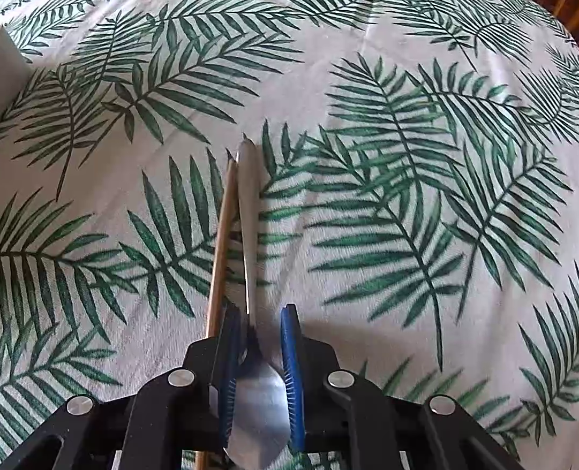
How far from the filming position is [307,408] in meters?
0.07

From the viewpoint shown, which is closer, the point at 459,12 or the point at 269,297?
the point at 269,297

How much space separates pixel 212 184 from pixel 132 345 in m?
0.08

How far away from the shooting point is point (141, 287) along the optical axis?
0.427 feet

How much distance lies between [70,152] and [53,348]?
10.8 cm

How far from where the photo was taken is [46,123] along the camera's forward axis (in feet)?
0.53

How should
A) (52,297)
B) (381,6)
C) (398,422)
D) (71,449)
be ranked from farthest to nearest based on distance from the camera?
(381,6)
(52,297)
(398,422)
(71,449)

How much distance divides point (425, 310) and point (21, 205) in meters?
0.21

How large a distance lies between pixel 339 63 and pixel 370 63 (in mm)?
22

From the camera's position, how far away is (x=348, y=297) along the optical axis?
0.441 feet

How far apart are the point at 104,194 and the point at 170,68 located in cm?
9.3

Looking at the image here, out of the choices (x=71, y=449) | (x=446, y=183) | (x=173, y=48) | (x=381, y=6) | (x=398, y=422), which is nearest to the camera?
(x=71, y=449)

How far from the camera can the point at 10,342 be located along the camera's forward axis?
0.11 m

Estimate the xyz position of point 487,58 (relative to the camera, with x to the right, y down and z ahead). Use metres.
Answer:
(0.168, -0.145, 0.210)

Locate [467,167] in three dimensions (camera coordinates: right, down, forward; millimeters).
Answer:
(101, -38, 164)

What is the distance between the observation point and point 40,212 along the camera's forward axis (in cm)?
14.0

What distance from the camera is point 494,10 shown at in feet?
0.84

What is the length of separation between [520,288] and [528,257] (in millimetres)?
20

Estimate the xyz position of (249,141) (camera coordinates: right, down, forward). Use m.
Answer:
(-0.019, -0.047, 0.160)

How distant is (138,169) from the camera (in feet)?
0.50

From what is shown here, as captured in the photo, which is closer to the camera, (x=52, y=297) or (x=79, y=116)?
(x=52, y=297)

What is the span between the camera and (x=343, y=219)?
0.483 ft
